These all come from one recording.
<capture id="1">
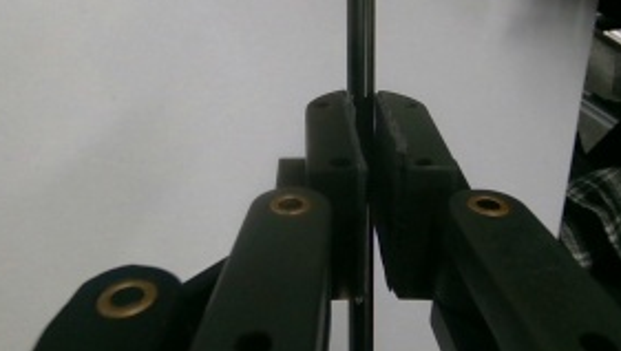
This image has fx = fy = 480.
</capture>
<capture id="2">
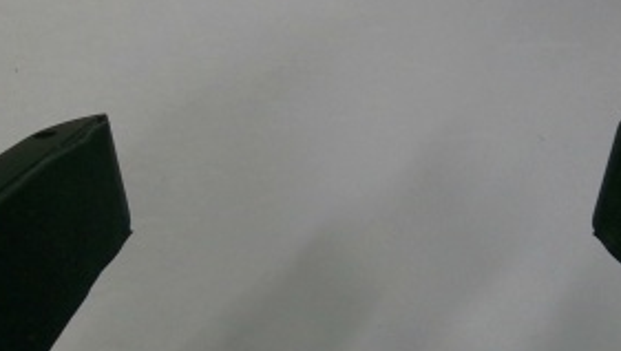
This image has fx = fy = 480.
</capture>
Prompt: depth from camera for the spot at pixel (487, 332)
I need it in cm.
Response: Close to 13.8 cm.

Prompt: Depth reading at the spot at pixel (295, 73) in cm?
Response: 18.1 cm from the camera.

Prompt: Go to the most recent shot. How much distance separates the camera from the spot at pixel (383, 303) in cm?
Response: It's about 14.4 cm away.

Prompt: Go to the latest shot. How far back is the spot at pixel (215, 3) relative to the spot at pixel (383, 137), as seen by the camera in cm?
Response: 3.0 cm farther.

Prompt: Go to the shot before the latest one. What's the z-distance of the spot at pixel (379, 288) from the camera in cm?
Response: The depth is 20.7 cm.

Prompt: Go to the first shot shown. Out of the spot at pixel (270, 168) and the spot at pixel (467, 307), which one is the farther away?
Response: It's the spot at pixel (270, 168).

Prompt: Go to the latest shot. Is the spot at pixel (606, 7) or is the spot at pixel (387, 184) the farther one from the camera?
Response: The spot at pixel (606, 7), it's more distant.

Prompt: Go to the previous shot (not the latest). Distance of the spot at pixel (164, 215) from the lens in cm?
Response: The depth is 19.6 cm.

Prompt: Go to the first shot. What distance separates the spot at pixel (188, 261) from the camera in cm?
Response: Somewhere near 18.9 cm.

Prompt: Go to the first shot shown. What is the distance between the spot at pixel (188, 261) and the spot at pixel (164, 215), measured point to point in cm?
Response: Around 2.2 cm.

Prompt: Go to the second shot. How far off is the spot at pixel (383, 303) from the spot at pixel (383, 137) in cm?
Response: Around 5.7 cm.

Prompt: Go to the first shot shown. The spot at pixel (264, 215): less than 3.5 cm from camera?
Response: No.

